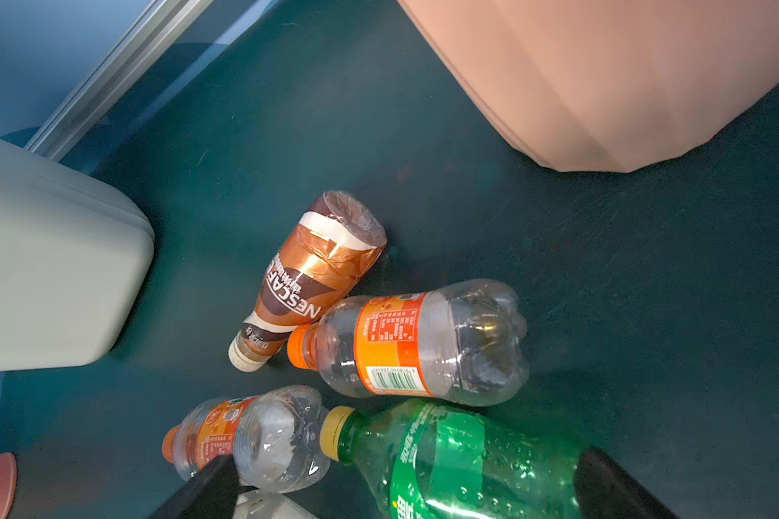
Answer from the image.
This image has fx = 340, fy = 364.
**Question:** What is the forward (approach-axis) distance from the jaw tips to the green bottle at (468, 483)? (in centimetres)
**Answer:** 3.6

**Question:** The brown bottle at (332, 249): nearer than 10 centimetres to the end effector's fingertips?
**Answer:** No

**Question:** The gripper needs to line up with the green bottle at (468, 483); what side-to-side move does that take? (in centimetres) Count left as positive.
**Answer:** -3.5

